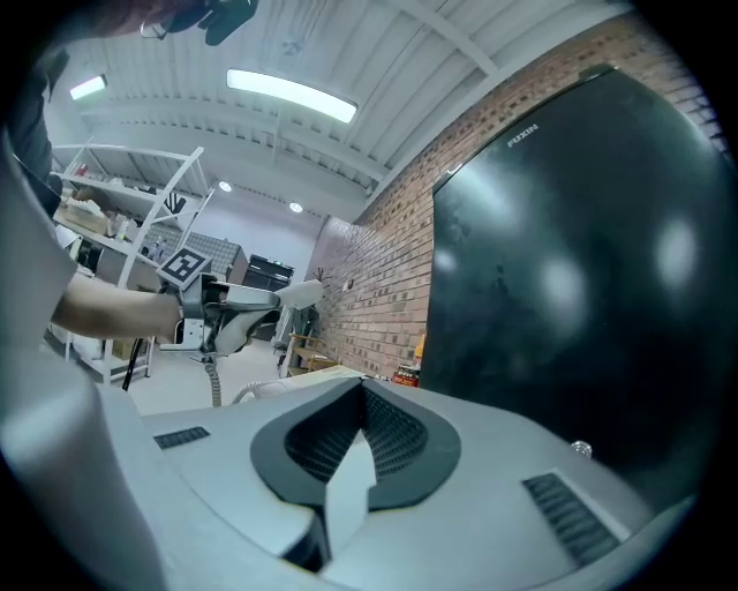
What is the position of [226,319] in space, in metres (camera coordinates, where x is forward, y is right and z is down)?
(0.214, -0.206, 0.038)

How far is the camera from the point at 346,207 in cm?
221.3

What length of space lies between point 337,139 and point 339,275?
167.2cm

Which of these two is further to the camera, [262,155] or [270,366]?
[270,366]

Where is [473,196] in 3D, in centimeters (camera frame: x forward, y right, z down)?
(21.8, 15.9, -14.5)

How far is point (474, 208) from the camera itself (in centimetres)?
21.3

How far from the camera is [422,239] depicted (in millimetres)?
947

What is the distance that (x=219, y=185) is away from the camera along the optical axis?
436.6cm

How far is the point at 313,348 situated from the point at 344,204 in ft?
6.484

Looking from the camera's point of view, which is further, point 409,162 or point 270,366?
point 270,366

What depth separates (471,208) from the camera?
220 mm

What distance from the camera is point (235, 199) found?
4.701m

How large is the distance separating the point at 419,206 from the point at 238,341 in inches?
47.04

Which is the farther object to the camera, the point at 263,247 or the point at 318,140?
the point at 263,247

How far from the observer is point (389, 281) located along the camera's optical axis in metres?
1.143

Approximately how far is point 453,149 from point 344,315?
1611mm

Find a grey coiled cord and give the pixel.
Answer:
(211,376)

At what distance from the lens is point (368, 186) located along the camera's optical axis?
2.213 m
